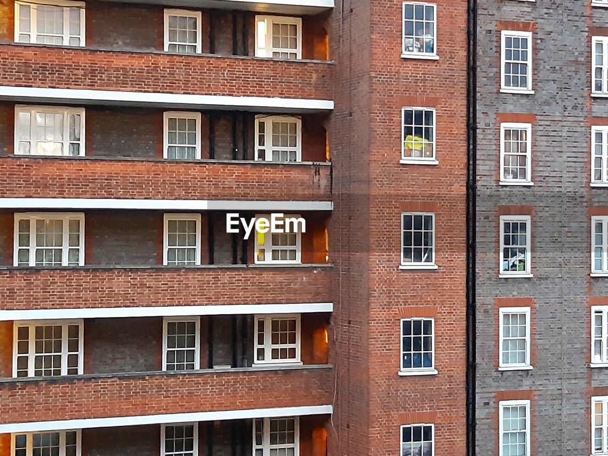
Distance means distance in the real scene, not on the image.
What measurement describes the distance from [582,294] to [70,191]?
11.6 m

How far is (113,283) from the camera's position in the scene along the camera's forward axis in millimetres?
18550

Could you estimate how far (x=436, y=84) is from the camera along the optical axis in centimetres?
1917

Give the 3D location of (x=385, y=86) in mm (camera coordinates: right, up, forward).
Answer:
(1756, 3049, 18887)

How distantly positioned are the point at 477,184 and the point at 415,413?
5.17 meters

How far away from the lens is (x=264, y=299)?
1944 cm

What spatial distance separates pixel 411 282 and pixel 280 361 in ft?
12.1

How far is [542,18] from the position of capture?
19.9 m

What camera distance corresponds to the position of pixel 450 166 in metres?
19.2

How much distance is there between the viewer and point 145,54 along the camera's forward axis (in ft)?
61.9

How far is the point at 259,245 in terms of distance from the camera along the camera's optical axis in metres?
20.3

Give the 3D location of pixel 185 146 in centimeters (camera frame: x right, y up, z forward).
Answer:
(-269, 184, 1996)

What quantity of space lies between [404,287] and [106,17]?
29.1ft

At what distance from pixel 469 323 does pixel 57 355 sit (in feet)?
29.6

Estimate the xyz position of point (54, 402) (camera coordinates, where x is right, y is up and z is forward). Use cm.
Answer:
(-511, -357, 1811)

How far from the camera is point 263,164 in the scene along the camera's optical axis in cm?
1947

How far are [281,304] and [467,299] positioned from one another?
4107 mm

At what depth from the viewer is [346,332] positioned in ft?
63.9
